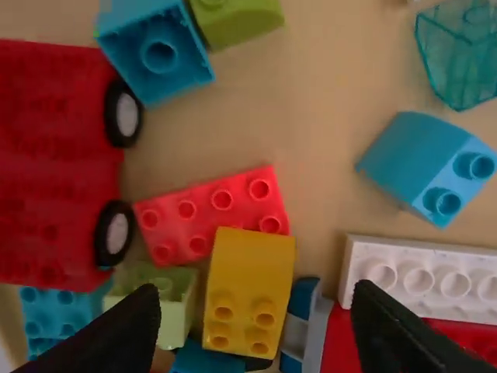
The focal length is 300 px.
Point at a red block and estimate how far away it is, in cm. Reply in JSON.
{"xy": [213, 210], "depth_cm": 13.0}
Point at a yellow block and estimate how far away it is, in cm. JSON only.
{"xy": [250, 280], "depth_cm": 11.6}
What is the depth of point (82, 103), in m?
0.108
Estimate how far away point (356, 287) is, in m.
0.092
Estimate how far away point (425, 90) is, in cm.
12.9
